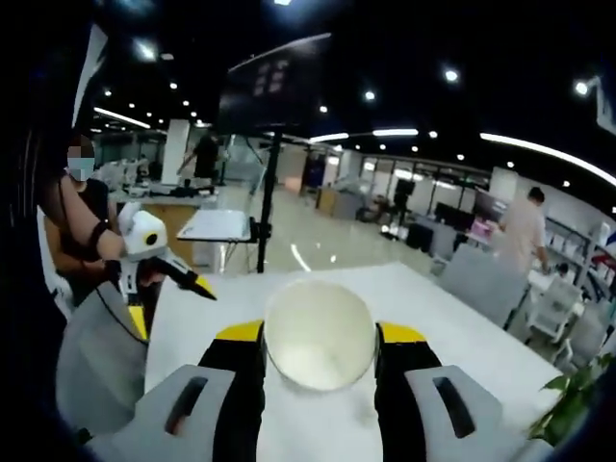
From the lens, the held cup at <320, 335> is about 0.10m away.
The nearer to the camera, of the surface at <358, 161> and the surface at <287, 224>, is the surface at <287, 224>.
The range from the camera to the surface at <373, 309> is 0.66m.
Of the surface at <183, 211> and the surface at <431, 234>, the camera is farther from the surface at <431, 234>.
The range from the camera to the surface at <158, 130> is 4.24m.
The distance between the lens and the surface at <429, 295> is 0.80m.
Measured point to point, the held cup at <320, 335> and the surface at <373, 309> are 0.63m apart.
